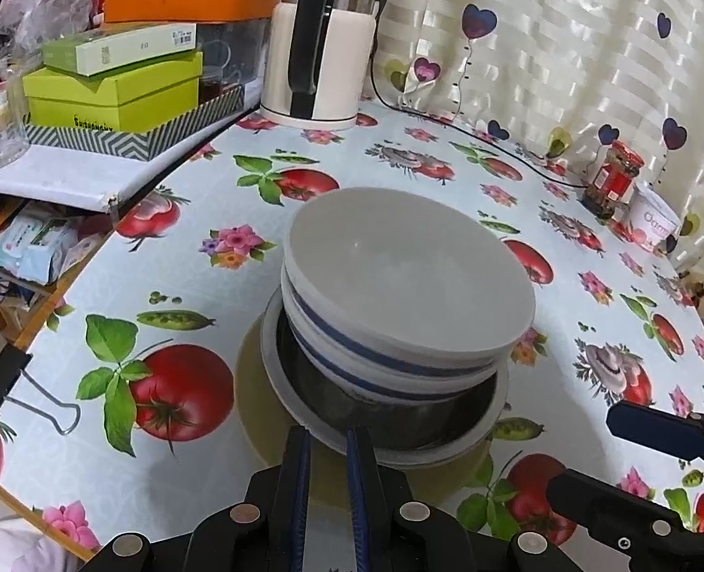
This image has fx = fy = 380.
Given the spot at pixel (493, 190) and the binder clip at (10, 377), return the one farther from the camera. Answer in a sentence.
Of the spot at pixel (493, 190) and the binder clip at (10, 377), the more distant from the viewpoint is the spot at pixel (493, 190).

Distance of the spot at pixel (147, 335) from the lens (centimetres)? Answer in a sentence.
Along the camera's viewing axis, the spot at pixel (147, 335) is 22.7 centimetres out.

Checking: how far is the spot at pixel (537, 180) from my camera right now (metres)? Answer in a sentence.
The spot at pixel (537, 180) lies at roughly 0.576 metres from the camera.

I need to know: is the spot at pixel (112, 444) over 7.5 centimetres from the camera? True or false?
true

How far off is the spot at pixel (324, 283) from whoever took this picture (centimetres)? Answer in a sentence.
From the viewpoint of this photo, the spot at pixel (324, 283) is 13.3 centimetres away.

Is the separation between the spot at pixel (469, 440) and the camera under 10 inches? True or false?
true

